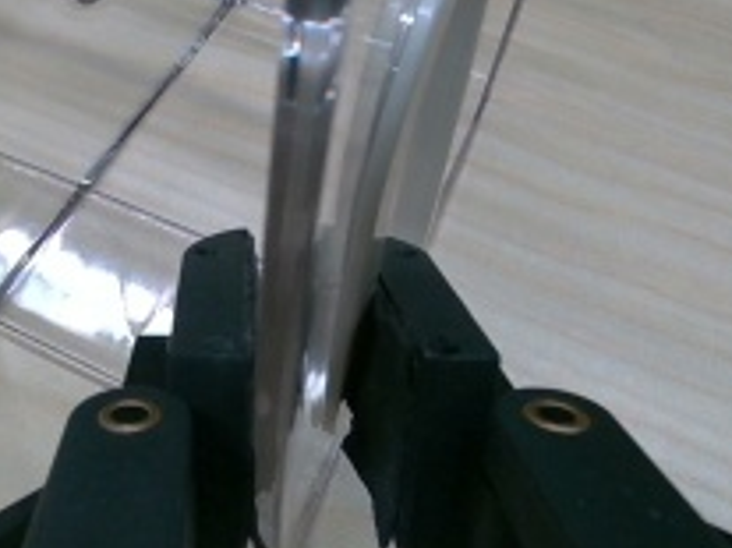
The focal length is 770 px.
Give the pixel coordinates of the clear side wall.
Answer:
(298, 175)

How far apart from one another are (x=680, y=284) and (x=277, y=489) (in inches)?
5.22

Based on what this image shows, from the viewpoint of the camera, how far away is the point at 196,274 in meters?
0.090

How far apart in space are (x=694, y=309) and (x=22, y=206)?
0.513 feet

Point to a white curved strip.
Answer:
(433, 86)

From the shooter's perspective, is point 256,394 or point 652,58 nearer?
point 256,394

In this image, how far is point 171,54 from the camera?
0.209 metres

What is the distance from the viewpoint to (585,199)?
19.7 cm

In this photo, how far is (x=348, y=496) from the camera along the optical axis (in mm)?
151

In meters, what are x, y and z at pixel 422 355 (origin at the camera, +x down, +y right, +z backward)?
(0.008, 0.005, -0.077)

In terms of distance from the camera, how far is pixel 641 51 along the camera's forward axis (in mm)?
229

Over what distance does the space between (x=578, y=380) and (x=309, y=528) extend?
6.5 centimetres

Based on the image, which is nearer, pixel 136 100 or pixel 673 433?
pixel 673 433

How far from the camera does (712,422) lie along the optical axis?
0.169 metres

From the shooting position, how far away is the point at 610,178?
201 mm

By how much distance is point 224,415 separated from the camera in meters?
0.076

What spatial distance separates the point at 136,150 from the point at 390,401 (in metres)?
0.131

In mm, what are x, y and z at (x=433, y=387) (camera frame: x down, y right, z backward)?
(11, 6, -76)

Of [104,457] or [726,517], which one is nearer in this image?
[104,457]
